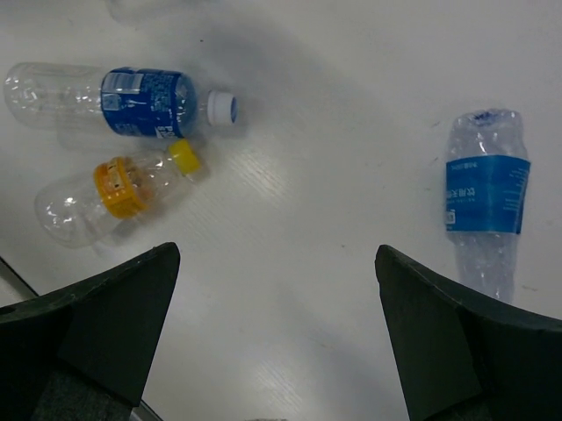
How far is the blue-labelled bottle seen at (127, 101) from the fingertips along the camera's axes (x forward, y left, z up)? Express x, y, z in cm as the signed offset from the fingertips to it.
15.1, 13.6, 11.3
